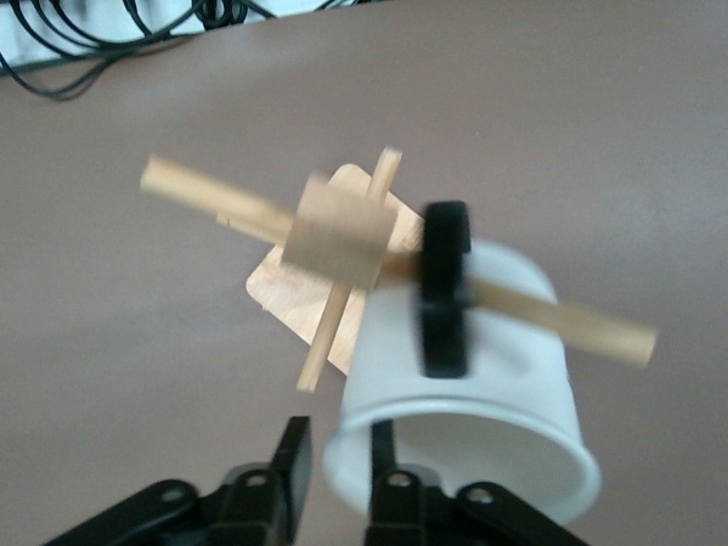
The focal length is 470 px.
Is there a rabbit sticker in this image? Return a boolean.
false
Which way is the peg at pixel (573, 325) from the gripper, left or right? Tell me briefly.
Right, no doubt.
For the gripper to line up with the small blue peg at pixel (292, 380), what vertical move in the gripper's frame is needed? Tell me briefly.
I can't spot any small blue peg.
